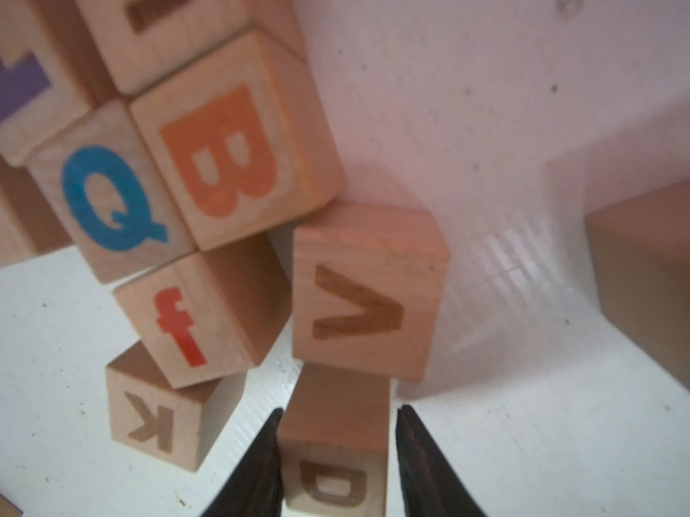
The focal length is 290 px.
Can you tell how far the surface at [416, 322] is from the camera? A rough figure will do. Don't use digits. Sixty millimetres
Tell me how far into the scene the surface at [92, 252] sits, measured from the camera. A rough figure will do. Don't use digits. Sixty-eight millimetres
Tell me the distance between the surface at [416, 322] and the surface at [507, 191]. A rough figure will do. Don't use digits. Forty-one millimetres
Is the surface at [413, 205] more than 40 millimetres from where the picture was taken? Return a boolean. True
camera to the surface at [14, 138] distance pls
A rough figure will do. Don't use digits. Sixty-three millimetres
farther from camera: the surface at [665, 439] than the surface at [180, 73]? Return a boolean. True
Say the depth of the surface at [507, 191]. A rough figure will do. Don't use digits. Seventy-four millimetres
